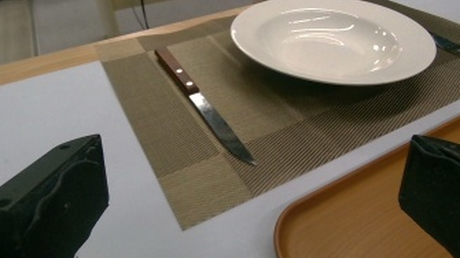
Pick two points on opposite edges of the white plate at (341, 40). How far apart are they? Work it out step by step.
Physical size ≈ 21.0 cm
Edges: (231, 28), (435, 51)
Size in pixels = √((435 − 231)² + (51 − 28)²) = 205 px
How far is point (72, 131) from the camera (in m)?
0.273
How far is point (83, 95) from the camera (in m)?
0.314
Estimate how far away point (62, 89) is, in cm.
32.1
